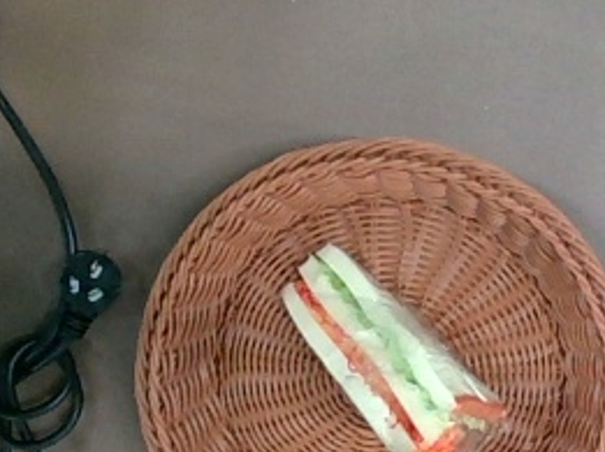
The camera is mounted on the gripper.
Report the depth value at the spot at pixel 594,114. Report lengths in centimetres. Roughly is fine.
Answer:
54 centimetres
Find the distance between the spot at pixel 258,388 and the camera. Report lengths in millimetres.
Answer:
589 millimetres
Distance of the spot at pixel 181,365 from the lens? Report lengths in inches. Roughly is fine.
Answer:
22 inches
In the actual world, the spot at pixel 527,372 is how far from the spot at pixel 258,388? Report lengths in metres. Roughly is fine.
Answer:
0.17 metres
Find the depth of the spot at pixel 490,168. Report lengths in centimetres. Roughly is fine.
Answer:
50 centimetres
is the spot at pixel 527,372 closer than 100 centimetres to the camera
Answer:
yes
